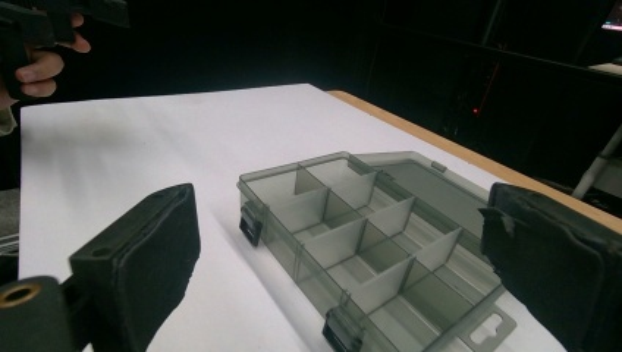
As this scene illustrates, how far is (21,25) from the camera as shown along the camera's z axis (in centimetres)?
23.4

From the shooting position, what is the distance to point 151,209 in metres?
0.073

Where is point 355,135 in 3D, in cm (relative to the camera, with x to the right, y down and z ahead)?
(7.0, -6.3, 49.8)

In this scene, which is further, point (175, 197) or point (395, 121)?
point (395, 121)

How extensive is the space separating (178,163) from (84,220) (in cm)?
11.8

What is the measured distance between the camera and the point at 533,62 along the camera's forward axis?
1.009 metres

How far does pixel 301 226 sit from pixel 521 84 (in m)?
1.728

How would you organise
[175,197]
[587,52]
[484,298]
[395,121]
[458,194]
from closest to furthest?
[175,197]
[484,298]
[458,194]
[395,121]
[587,52]

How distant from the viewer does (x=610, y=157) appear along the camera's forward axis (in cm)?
128.2

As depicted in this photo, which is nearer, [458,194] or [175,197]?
[175,197]

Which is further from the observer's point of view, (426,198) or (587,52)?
(587,52)

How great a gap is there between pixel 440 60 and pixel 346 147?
119.8cm

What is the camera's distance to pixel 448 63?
141.7cm

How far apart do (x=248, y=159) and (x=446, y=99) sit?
4.403 ft

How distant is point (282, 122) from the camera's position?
51.0 centimetres

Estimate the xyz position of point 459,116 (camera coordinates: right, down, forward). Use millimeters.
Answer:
(919, -365, 1955)

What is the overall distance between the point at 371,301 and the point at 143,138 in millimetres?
350

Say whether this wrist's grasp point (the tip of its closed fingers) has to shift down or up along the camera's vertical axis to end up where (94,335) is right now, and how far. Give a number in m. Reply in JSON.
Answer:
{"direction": "down", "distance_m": 0.023}

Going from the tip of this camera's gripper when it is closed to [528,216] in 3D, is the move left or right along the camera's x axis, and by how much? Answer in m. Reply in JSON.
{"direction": "right", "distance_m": 0.042}

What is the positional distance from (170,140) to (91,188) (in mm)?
125

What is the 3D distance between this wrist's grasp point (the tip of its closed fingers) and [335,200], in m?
0.169

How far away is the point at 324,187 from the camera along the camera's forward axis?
290mm

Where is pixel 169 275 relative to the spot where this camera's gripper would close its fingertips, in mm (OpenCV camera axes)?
(-41, 16, -40)

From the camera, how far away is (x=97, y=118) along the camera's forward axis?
44.7cm

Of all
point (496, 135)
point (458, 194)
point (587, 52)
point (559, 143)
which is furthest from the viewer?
point (496, 135)

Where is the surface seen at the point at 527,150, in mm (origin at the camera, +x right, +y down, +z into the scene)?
(1092, -129, 1594)

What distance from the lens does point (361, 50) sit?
4.706 ft
